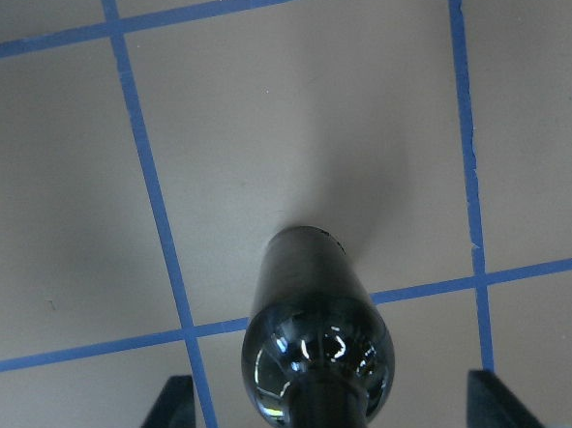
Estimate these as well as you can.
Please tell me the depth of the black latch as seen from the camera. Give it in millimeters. I can't spot any black latch.
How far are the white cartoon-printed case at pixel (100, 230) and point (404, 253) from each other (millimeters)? I can't see the white cartoon-printed case here.
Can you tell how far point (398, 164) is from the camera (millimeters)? 338 mm
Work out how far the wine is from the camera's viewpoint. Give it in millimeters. 203 mm
